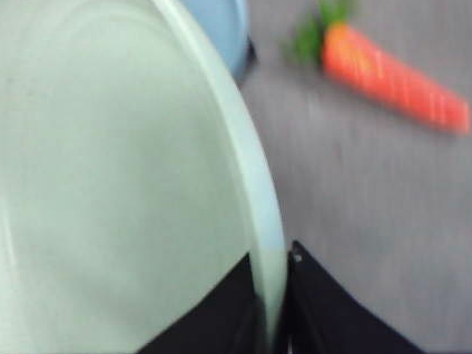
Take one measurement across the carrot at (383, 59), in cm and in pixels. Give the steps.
Actual size ≈ 17.7 cm
Endpoints: (307, 18), (468, 105)
Size in the image = √((468 - 307)² + (105 - 18)²) = 183 px
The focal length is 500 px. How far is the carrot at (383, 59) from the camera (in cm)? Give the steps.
Depth = focal length × actual size / size in the image = 500 × 17.7 / 183 = 48.4 cm
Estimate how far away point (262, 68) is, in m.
0.497
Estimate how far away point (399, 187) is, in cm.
42.1
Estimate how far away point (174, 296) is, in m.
0.174
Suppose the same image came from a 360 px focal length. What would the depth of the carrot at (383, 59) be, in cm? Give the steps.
Depth = focal length × actual size / size in the image = 360 × 17.7 / 183 = 34.8 cm
